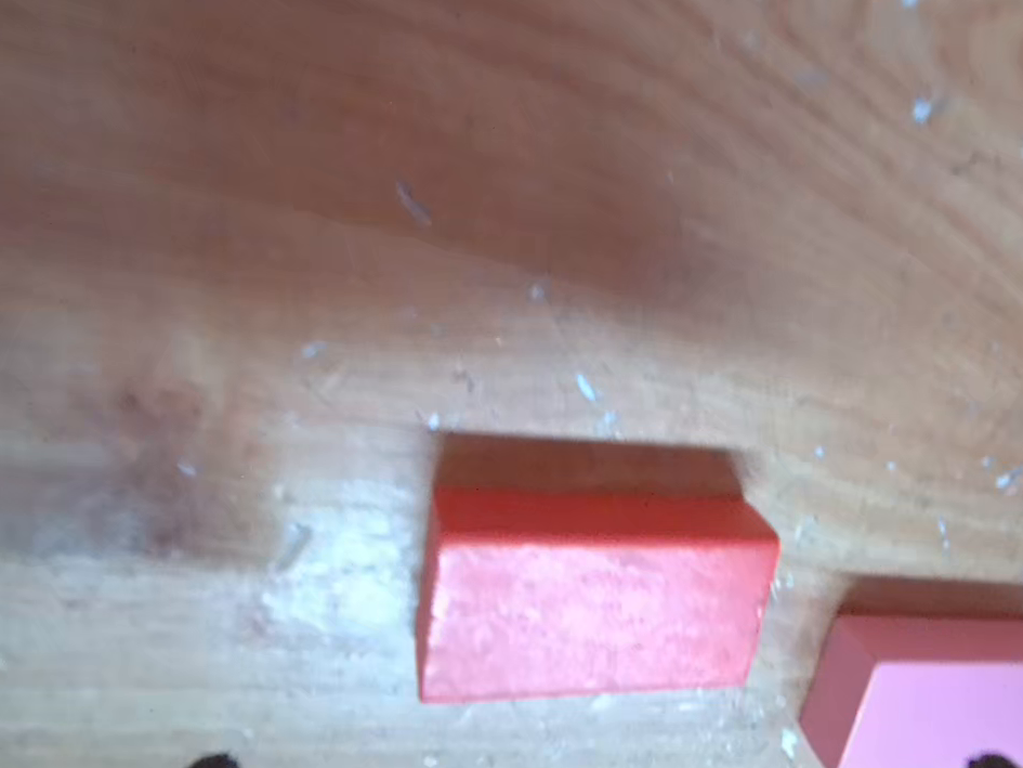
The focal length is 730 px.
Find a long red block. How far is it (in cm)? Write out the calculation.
Position in the image: (582, 593)
Opposite edges: (423, 595), (765, 607)
Size in the image = √((765 − 423)² + (607 − 595)²) = 342 px
Real size ≈ 6.0 cm
Distance = focal length × real size ÷ size in the image = 730 × 6.0 ÷ 342 = 12.8 cm
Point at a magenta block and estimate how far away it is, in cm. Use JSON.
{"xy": [929, 691], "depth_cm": 15.1}
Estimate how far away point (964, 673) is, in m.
0.153
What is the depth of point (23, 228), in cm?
9.4
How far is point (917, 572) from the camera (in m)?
0.160
